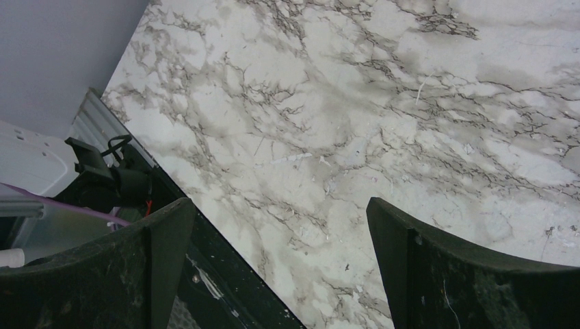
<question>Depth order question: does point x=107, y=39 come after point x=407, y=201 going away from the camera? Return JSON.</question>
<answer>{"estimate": true}</answer>
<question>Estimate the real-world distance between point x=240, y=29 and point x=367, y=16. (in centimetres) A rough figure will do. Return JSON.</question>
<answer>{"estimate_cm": 20}</answer>
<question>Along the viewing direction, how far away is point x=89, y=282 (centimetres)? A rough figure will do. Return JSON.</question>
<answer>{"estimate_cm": 7}</answer>
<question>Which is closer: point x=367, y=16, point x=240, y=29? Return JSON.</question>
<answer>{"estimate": "point x=367, y=16"}</answer>
